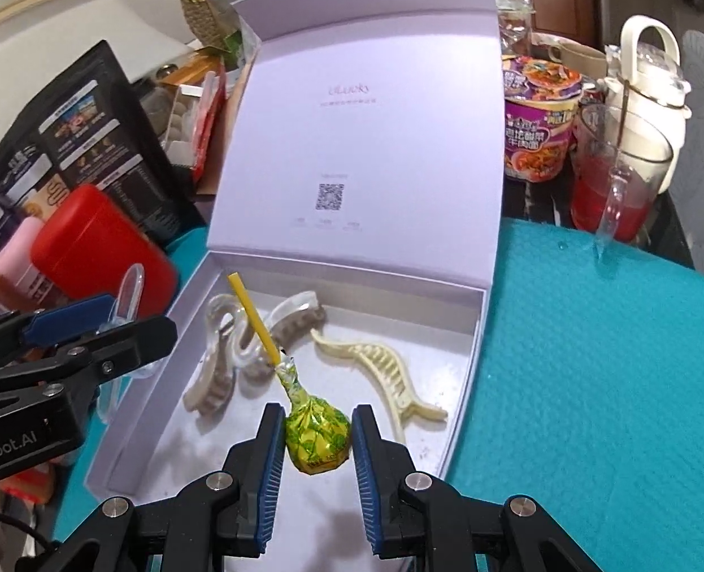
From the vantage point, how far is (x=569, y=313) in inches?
8.64

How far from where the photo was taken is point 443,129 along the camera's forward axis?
20.5 centimetres

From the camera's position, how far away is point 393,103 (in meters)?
0.220

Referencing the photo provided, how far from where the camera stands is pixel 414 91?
0.704 feet

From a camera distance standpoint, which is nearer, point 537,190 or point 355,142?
point 355,142

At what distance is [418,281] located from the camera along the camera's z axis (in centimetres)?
20.9

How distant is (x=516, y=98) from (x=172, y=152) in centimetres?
34.7

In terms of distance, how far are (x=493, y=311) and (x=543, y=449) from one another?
0.344ft

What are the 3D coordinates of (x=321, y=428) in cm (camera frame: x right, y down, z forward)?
(-0.9, 4.5, 10.4)

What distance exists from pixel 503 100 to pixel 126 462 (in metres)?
0.381

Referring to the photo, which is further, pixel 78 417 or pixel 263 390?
pixel 263 390

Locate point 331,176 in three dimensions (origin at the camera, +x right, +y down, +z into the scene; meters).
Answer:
(-0.013, -0.076, 0.233)

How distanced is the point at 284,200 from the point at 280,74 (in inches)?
5.00

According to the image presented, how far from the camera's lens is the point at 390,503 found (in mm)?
65

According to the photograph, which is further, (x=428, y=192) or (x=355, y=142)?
(x=355, y=142)

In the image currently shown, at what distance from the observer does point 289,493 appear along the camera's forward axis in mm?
197

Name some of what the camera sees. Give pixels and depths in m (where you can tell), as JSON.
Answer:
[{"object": "open pale lilac box", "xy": [468, 384], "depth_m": 0.177}, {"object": "noodle cup", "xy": [538, 118], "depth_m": 0.256}, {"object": "red canister", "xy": [100, 245], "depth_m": 0.253}, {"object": "lollipop", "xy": [318, 432], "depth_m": 0.103}, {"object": "white kettle", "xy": [648, 73]}]

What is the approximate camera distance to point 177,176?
0.340 metres
